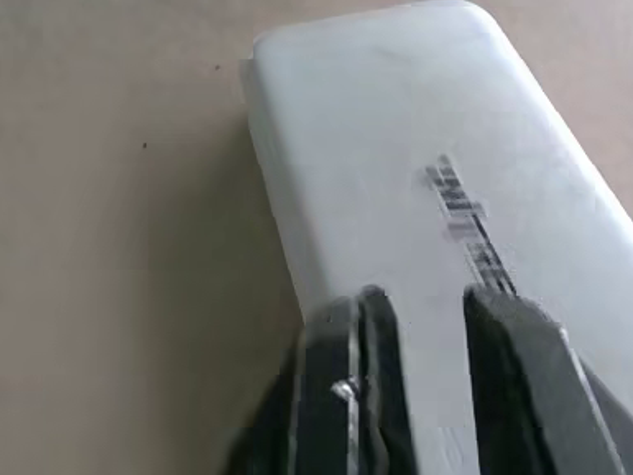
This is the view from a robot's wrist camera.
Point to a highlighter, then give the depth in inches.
I can't answer that: there isn't a highlighter in the photo.

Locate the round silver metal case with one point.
I can't see the round silver metal case here.

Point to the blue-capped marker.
I can't see the blue-capped marker here.

